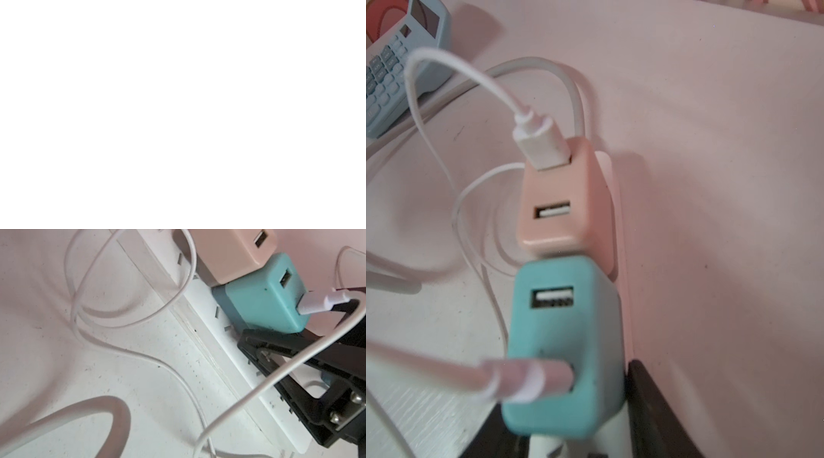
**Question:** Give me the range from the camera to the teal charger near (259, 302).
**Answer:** 16.6 cm

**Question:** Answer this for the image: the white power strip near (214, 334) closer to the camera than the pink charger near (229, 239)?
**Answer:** No

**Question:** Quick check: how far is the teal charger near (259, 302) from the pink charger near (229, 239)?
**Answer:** 4.0 cm

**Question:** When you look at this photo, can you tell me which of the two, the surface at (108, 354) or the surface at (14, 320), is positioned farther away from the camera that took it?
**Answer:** The surface at (108, 354)

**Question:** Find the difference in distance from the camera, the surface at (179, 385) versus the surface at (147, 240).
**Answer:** 3.5 cm

